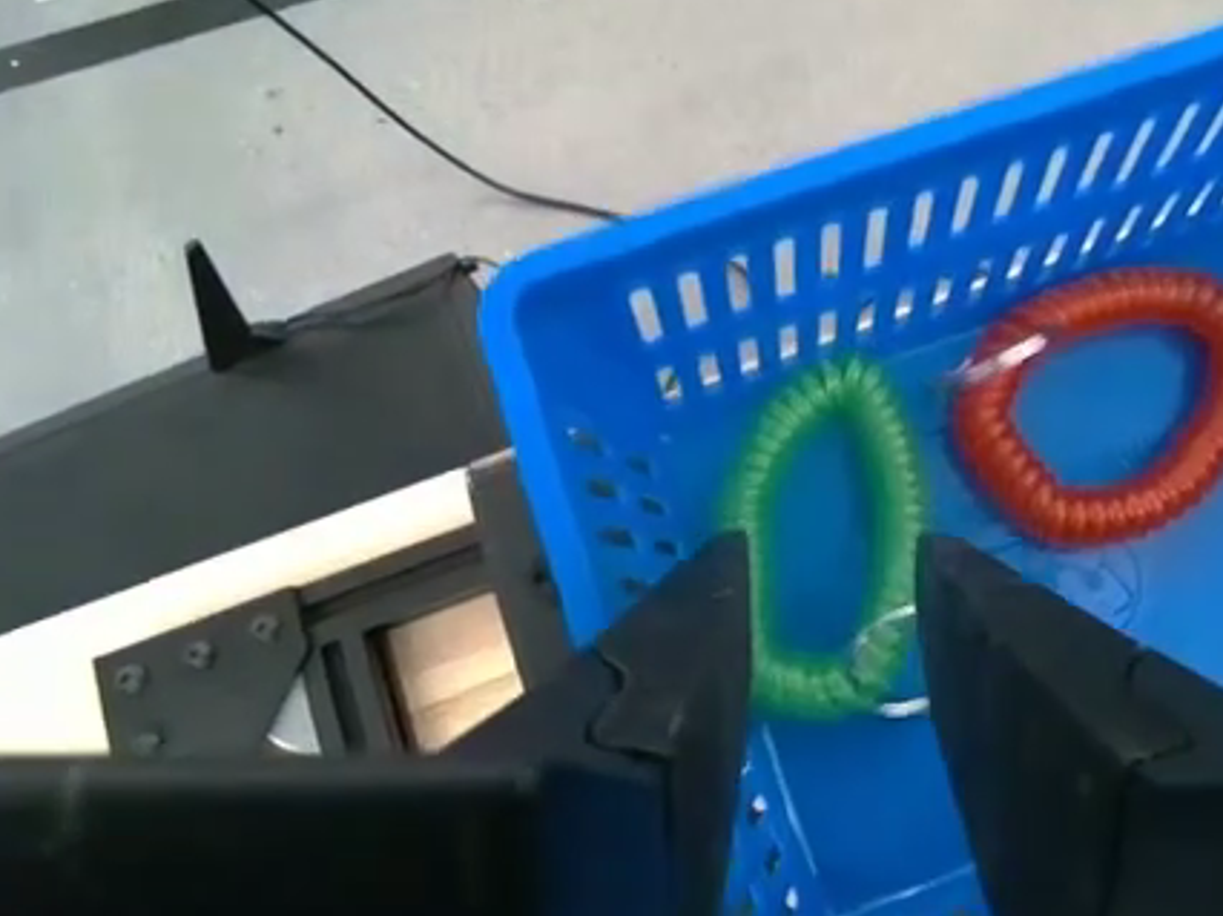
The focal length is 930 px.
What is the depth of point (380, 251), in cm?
122.5
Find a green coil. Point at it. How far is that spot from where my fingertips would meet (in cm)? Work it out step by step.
Where the fingertips would meet: at (840, 582), depth ≈ 11.0 cm
Green coil: at (833, 684), depth ≈ 15.0 cm
Ahead = object depth - fingertip depth = 15.0 - 11.0 = 4.0 cm
Right of the fingertips ≈ 0.3 cm
Down from the fingertips ≈ 2.4 cm
Distance = √(ahead² + right² + down²) = √(4.0² + 0.3² + 2.4²) = 4.7 cm
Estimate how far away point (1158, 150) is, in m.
0.140
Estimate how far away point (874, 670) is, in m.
0.151
